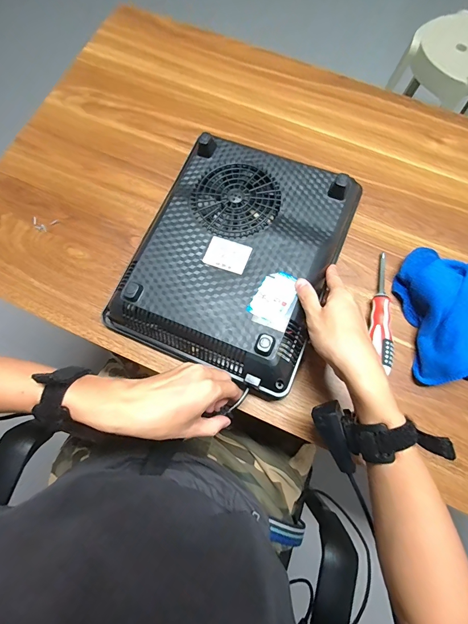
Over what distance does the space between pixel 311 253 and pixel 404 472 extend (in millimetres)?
257

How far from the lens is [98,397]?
322 mm

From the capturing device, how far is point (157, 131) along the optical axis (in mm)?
560

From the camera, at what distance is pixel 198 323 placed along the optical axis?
0.396 meters

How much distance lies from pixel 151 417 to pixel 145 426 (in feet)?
0.034

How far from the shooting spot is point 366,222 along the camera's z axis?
507 mm

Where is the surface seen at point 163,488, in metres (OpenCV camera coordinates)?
(-0.089, 0.222, 0.410)

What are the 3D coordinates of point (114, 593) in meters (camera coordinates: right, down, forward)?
(-0.086, 0.204, 0.236)

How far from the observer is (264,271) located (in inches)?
16.19

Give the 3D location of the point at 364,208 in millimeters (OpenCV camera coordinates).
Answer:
(204, -163, 511)

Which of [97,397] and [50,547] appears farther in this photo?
[97,397]

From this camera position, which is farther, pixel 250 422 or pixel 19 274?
pixel 250 422

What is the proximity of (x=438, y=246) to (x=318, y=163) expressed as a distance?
9.08 inches

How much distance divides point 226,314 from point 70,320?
235 mm

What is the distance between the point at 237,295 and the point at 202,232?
105mm

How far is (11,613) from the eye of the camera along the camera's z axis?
7.61 inches

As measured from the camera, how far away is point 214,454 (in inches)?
22.03

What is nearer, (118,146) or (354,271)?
(354,271)

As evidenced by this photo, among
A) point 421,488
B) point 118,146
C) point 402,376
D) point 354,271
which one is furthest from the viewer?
point 118,146

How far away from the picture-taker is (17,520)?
0.868ft

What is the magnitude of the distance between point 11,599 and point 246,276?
1.119 ft

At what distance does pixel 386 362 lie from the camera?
413mm

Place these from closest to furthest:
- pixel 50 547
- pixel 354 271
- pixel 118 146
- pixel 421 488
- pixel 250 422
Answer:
pixel 50 547 < pixel 421 488 < pixel 354 271 < pixel 118 146 < pixel 250 422
